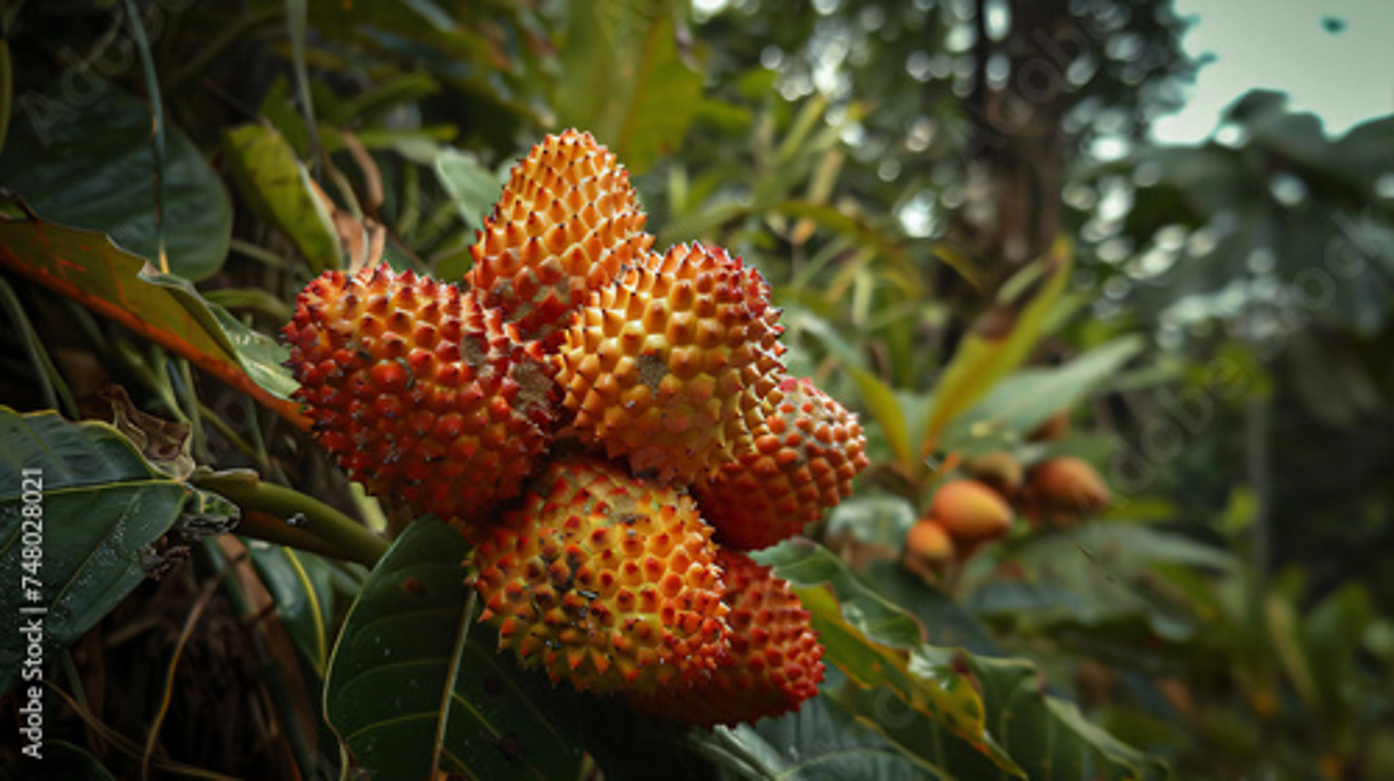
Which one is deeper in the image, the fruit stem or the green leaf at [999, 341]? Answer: green leaf
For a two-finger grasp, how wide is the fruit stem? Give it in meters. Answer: 0.013
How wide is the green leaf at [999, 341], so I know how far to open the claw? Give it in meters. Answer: 0.028
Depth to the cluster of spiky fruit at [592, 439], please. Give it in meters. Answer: 0.243
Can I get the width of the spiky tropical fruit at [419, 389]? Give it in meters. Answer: 0.058
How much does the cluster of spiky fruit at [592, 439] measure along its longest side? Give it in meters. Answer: 0.120
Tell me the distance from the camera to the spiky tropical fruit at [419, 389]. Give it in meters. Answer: 0.226
